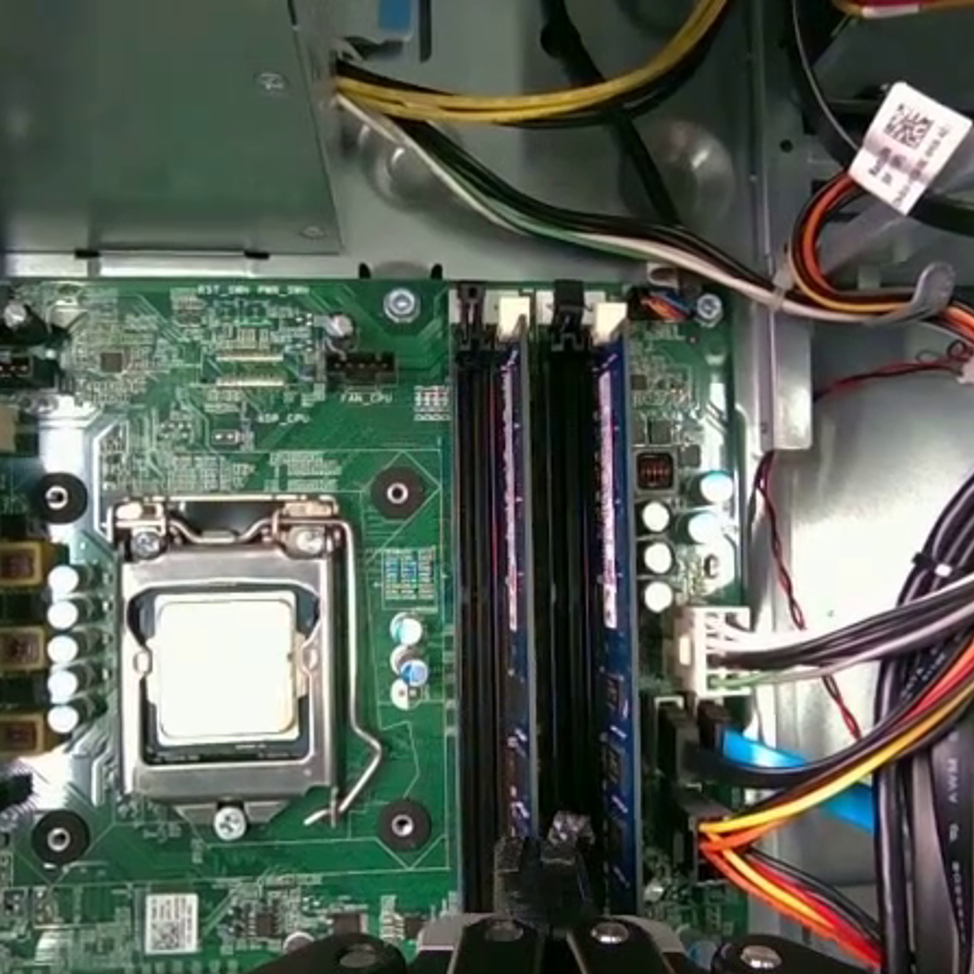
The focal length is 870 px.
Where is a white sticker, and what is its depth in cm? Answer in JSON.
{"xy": [916, 131], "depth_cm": 13.5}
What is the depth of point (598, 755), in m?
0.19
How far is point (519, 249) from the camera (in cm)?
21.1
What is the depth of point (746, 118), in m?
0.22
